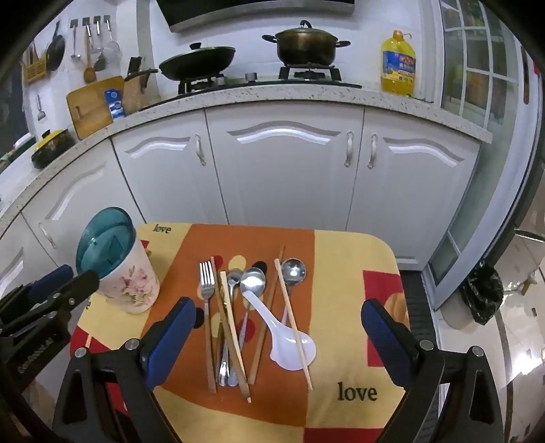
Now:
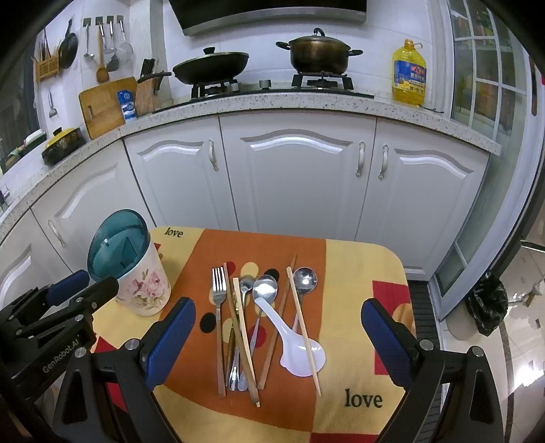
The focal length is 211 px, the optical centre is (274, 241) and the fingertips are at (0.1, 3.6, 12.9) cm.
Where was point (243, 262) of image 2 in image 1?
[230, 256]
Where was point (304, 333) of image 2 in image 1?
[293, 325]
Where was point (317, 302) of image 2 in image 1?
[306, 294]
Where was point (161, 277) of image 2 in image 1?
[148, 273]
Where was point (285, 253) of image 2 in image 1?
[273, 245]
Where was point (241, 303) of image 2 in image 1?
[229, 296]
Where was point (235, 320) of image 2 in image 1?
[223, 315]
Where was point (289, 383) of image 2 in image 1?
[280, 378]
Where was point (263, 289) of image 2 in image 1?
[251, 281]
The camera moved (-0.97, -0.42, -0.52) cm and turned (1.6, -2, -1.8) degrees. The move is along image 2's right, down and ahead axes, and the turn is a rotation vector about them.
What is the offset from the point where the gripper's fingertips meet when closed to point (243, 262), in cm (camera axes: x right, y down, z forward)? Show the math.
Same point in image 1: (230, 256)
Lens distortion: small
With the camera's turn undone = (230, 256) rotated by (-1.6, 2, 1.8) degrees = (237, 261)
Shift in x = 237 − 243 = -6 px, too small to triangulate
Estimated depth ≈ 37.9 cm
Right of the camera = (x − centre x) × depth ÷ focal length = (243 − 274) × 37.9 ÷ 211 = -5.6 cm
Down from the camera = (y − centre y) × depth ÷ focal length = (262 − 241) × 37.9 ÷ 211 = 3.8 cm
From the fingertips = (right, down, depth) − fingertips = (-5.6, 3.8, 37.9) − (0.1, 3.6, 12.9) = (-5.7, 0.2, 25.0) cm
Between the fingers? no
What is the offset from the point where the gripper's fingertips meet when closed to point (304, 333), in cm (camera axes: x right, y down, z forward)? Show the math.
Same point in image 1: (293, 325)
Lens distortion: small
With the camera's turn undone = (293, 325) rotated by (-1.6, 2, 1.8) degrees = (298, 333)
Shift in x = 298 − 304 = -6 px, too small to triangulate
Estimated depth ≈ 26.0 cm
Right of the camera ≈ 4.0 cm
Down from the camera ≈ 12.2 cm
From the fingertips = (right, down, depth) − fingertips = (4.0, 12.2, 26.0) − (0.1, 3.6, 12.9) = (3.9, 8.6, 13.1) cm
Between the fingers? no
